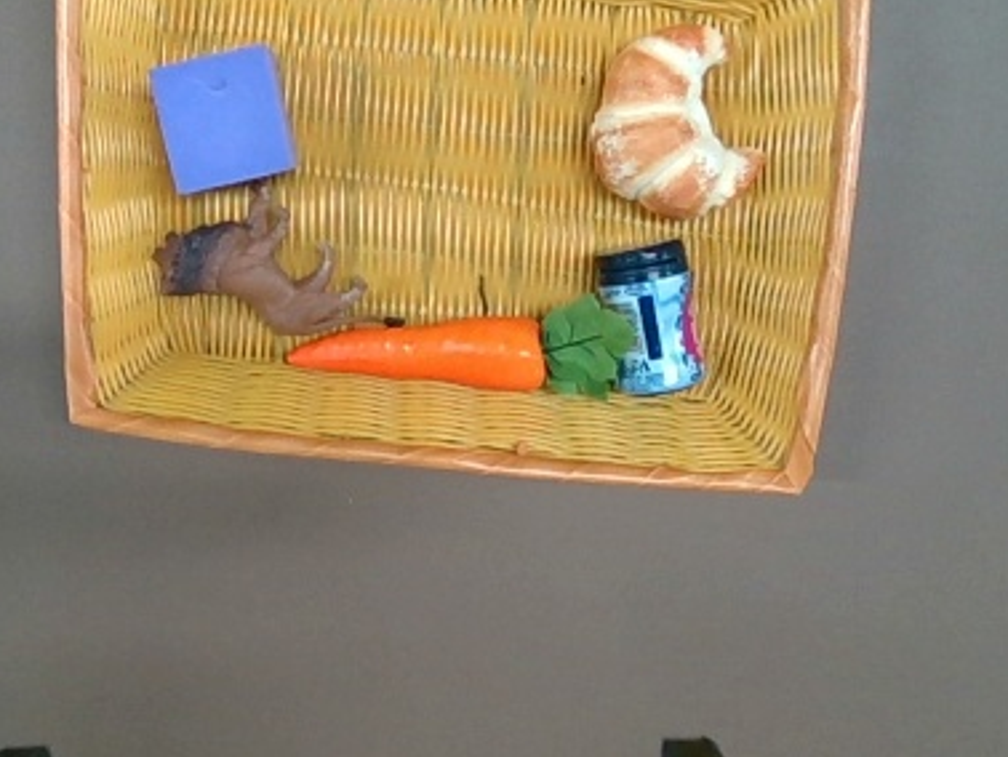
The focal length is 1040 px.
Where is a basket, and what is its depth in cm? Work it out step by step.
Pixel: (444, 17)
Edge pixels: (59, 138), (853, 210)
Span in the image = sqrt((853 - 59)**2 + (210 - 138)**2) = 797 px
Physical span ~ 39.3 cm
Distance from the camera = focal length * physical span / span in the image = 1040 * 39.3 / 797 = 51.3 cm
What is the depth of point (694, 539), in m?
0.611
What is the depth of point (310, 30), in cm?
55.4
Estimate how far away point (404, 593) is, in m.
0.616
